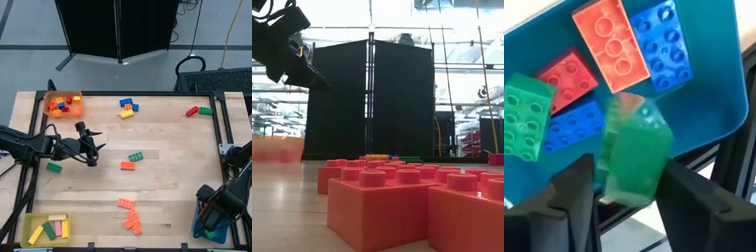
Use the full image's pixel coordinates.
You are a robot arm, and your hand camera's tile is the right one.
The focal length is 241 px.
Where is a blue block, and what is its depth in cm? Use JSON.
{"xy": [665, 42], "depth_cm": 16.7}
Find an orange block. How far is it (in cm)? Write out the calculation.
Position in the image: (611, 40)
Edge pixels: (594, 3), (634, 84)
Apparent size = sqrt((634 - 594)^2 + (84 - 3)^2) = 90 px
Real size ≈ 6.0 cm
Distance = focal length * real size / apparent size = 241 * 6.0 / 90 = 16.1 cm
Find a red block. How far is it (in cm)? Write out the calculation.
Position in the image: (562, 78)
Edge pixels: (553, 64), (576, 100)
Apparent size = sqrt((576 - 553)^2 + (100 - 64)^2) = 43 px
Real size ≈ 3.2 cm
Distance = focal length * real size / apparent size = 241 * 3.2 / 43 = 17.9 cm
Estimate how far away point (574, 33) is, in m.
0.178
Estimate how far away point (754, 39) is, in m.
0.191
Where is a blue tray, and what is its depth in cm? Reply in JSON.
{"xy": [713, 96], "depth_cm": 17.9}
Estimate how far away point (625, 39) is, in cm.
15.6
